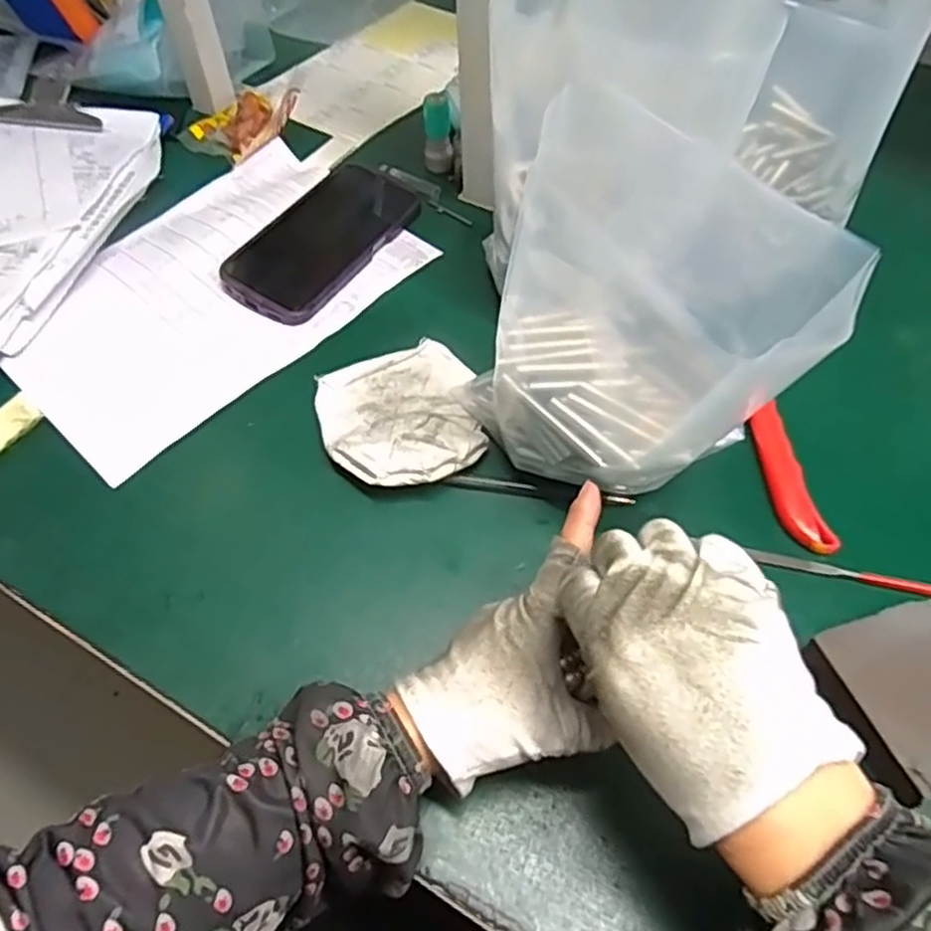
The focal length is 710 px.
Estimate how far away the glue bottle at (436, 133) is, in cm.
59.7
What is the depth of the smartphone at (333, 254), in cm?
54.8
